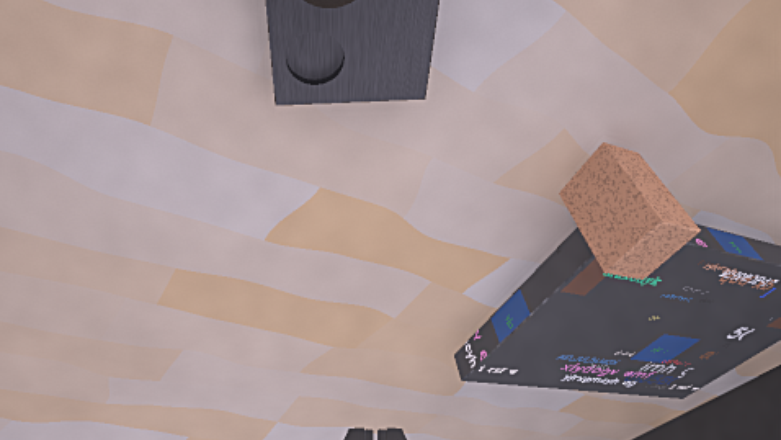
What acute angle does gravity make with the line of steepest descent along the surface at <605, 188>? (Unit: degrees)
0

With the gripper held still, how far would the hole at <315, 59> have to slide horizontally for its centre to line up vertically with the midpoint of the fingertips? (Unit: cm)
1.7

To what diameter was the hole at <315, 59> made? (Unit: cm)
2.1

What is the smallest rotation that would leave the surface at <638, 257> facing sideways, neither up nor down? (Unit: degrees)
89

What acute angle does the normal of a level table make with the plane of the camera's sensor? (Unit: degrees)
42

